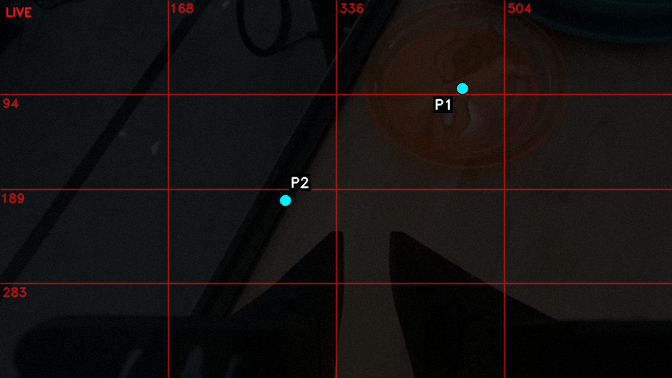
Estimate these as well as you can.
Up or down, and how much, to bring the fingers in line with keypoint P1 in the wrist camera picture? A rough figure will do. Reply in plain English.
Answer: Moving 4 cm up aligns it.
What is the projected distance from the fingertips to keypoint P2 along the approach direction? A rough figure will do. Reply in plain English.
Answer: Estimated 15 cm.
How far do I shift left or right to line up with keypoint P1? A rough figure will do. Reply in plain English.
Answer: 9 cm to the right to line up with keypoint P1.
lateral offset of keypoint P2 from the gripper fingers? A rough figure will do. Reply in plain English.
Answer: 5 cm to the left, more or less.
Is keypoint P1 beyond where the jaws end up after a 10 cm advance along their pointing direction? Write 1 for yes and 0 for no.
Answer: 1
